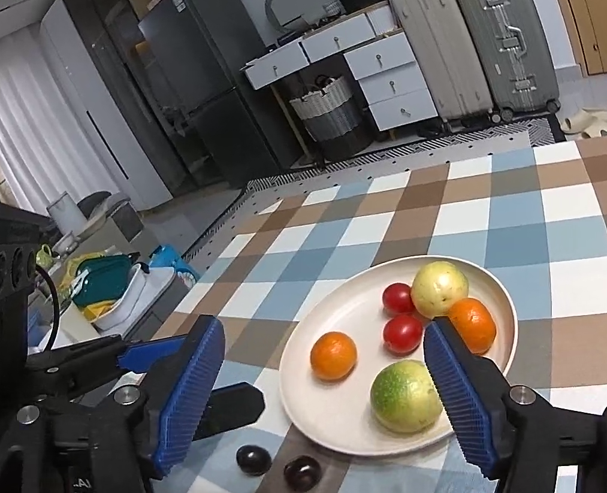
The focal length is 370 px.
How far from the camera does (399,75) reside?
164.5 centimetres

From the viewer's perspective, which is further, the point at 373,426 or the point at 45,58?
the point at 45,58

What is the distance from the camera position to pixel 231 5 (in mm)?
2030

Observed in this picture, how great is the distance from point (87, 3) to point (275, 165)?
84.25 inches

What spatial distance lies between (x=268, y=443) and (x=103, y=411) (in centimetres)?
24.0

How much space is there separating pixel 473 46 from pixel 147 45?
85.36 inches

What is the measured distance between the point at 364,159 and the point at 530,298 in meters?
1.724

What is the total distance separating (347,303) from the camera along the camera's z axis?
35.4 centimetres

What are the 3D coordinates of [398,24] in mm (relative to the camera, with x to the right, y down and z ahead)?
(448, -1074, 1510)

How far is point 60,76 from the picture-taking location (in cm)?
269.8

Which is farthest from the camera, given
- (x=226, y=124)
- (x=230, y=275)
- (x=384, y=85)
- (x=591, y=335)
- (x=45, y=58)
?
(x=45, y=58)

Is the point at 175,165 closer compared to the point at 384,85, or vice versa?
the point at 384,85

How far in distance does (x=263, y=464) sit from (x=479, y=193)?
381 mm

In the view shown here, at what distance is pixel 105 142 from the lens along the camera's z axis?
3022 millimetres

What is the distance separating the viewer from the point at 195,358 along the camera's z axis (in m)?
0.094

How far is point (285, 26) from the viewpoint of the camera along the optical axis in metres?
2.082

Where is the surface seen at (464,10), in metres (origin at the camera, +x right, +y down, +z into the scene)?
(0.713, -1.064, 1.294)

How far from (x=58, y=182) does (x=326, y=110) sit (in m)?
2.591

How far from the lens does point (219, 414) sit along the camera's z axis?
134 millimetres

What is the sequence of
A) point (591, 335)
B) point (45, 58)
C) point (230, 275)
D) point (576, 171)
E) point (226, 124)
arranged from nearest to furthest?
point (591, 335)
point (576, 171)
point (230, 275)
point (226, 124)
point (45, 58)

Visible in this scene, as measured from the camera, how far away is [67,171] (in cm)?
290.9

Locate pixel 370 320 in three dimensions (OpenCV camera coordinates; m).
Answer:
(0.062, 0.069, 0.333)

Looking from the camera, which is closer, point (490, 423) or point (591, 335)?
point (490, 423)
